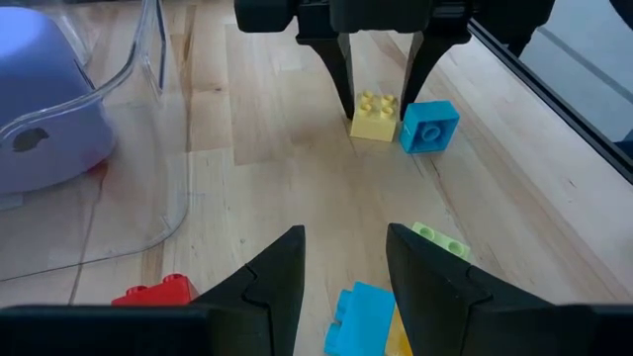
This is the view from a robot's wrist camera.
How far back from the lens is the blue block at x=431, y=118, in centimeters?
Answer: about 21.8 centimeters
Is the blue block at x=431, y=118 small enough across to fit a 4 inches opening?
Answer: yes
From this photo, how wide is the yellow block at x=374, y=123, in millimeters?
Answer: about 30 millimeters
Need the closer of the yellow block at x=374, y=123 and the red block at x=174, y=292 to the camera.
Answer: the red block
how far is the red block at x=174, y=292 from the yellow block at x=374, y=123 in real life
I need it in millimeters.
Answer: about 169 millimeters
